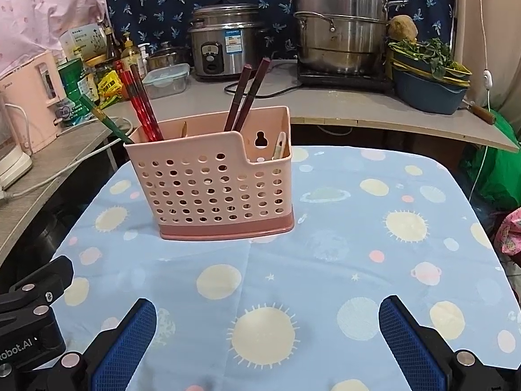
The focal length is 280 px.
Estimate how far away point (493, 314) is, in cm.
23.1
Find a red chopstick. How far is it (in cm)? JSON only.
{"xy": [264, 63], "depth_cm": 21.2}
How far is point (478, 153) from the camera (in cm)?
67.0
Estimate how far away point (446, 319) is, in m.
0.240
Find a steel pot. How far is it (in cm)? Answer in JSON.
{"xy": [341, 6], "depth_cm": 52.0}
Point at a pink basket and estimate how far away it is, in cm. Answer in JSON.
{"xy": [207, 187], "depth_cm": 30.2}
